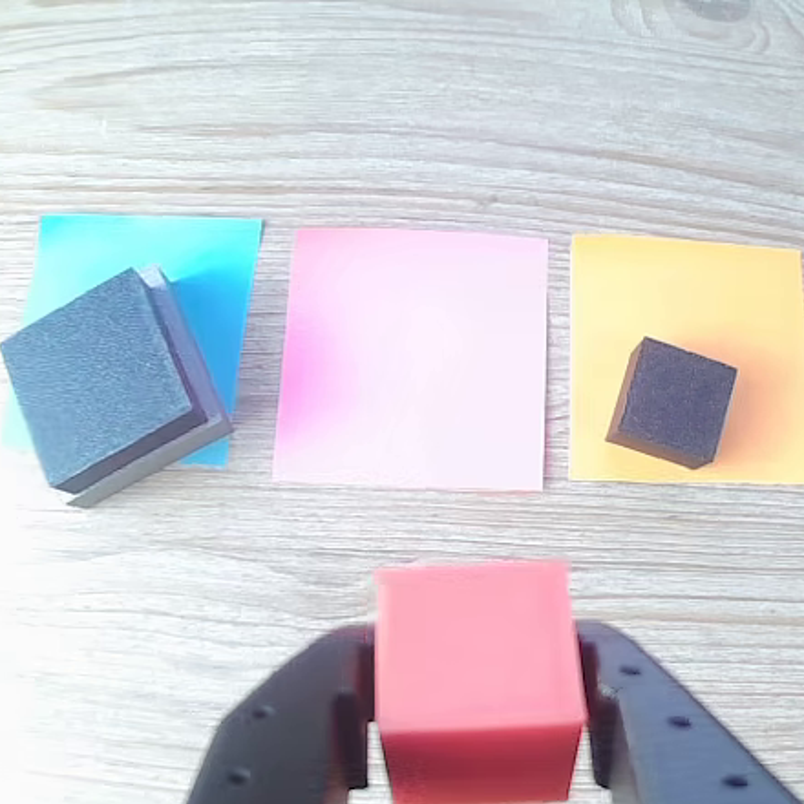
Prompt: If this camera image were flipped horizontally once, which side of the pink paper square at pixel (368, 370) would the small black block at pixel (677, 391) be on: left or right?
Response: Left.

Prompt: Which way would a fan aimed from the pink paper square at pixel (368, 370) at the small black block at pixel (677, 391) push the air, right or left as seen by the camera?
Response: Right.

